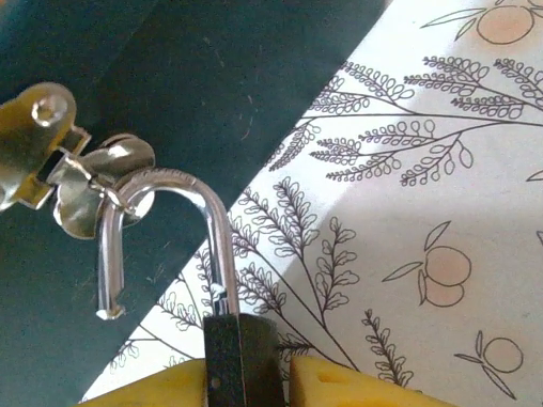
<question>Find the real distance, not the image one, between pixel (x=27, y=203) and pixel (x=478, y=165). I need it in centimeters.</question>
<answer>9.3 cm</answer>
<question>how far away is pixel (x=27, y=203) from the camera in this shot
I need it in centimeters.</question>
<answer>6.4 cm</answer>
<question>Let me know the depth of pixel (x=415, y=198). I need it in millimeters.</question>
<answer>101 mm</answer>
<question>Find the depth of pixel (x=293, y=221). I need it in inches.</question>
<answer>4.3 in</answer>
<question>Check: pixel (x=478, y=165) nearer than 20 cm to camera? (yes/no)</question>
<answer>yes</answer>
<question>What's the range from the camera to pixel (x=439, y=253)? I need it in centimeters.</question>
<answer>9.5 cm</answer>
